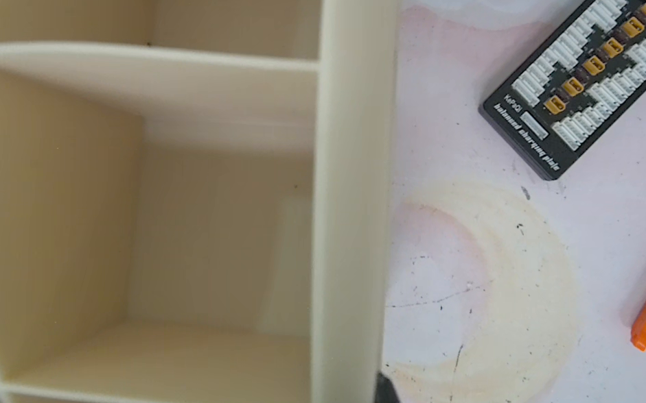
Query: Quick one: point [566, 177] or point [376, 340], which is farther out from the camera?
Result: point [566, 177]
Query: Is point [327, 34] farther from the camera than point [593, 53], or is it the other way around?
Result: point [593, 53]
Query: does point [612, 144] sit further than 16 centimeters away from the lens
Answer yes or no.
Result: yes
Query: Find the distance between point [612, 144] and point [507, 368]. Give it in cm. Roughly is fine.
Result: ~16 centimeters
